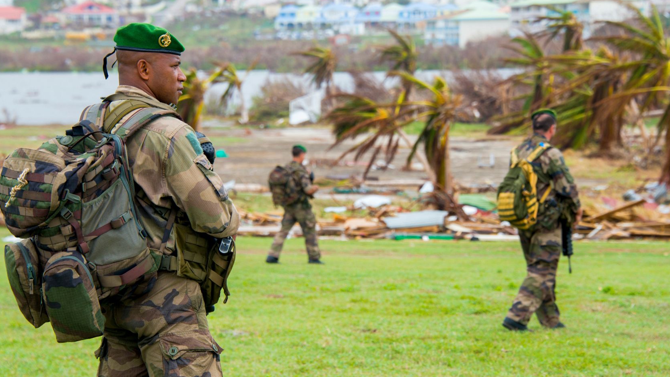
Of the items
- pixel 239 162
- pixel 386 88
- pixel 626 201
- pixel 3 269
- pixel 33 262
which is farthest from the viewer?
pixel 386 88

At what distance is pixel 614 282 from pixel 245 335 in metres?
5.63

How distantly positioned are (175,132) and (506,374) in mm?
3651

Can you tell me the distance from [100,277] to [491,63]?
75587 mm

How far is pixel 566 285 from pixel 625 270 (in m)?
2.12

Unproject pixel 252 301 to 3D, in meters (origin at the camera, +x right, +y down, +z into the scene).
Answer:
(-0.99, 1.36, 8.90)

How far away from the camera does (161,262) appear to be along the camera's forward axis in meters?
3.28

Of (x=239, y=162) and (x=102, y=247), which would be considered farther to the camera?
(x=239, y=162)

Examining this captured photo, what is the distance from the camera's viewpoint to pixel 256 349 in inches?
260

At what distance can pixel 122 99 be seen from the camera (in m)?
3.40

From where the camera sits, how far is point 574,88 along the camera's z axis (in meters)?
21.1

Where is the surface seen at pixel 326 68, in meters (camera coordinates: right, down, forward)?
(-0.57, -7.76, 47.99)

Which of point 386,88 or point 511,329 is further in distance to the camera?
point 386,88

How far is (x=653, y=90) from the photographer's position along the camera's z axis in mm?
18251

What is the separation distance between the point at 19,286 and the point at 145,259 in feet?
1.70

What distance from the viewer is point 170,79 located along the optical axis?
11.4 feet

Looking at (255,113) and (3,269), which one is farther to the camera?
(255,113)

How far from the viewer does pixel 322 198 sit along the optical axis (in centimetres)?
2290

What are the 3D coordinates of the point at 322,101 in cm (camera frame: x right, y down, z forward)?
(-84, -611, 5195)

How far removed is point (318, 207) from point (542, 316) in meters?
14.5

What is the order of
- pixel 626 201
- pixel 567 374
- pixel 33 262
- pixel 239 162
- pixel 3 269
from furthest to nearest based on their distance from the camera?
pixel 239 162 → pixel 626 201 → pixel 3 269 → pixel 567 374 → pixel 33 262

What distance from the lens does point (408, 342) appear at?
22.3ft

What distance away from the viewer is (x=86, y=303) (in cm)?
301
